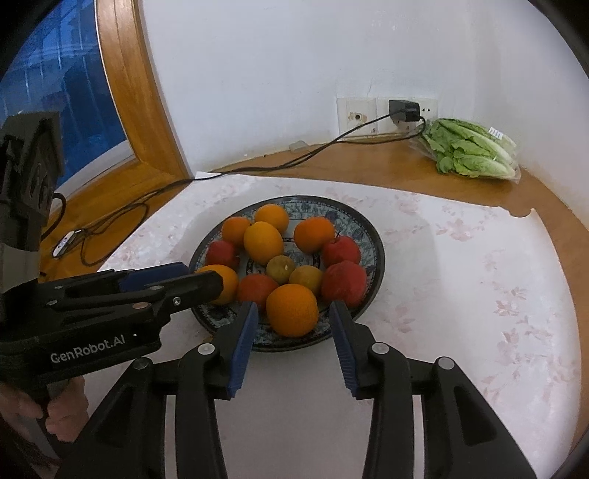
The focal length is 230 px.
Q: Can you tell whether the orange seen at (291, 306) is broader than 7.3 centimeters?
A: no
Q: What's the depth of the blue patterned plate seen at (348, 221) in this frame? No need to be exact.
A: 22 centimeters
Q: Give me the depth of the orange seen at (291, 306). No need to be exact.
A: 14 centimeters
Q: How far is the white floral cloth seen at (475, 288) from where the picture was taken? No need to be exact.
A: 15 centimeters
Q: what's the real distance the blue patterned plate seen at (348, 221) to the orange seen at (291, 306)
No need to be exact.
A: 12 centimeters
